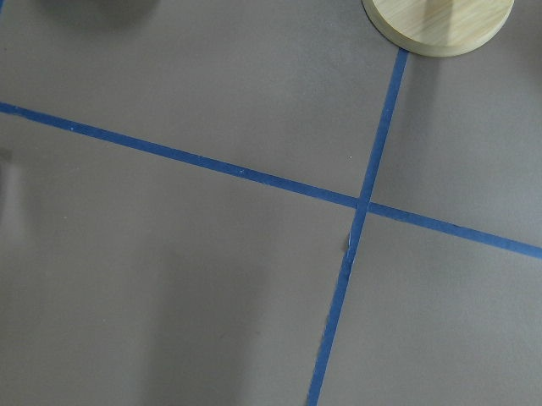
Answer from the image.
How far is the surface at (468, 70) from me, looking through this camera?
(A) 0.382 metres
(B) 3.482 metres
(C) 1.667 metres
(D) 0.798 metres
A
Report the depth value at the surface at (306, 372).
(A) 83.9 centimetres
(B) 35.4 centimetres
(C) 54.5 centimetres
B
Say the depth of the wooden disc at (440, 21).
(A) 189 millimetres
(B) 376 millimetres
B
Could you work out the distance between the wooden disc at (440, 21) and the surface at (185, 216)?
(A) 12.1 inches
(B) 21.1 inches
A
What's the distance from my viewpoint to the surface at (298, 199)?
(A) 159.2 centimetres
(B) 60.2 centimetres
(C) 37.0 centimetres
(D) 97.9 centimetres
C
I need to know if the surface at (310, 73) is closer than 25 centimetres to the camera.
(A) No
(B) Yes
A
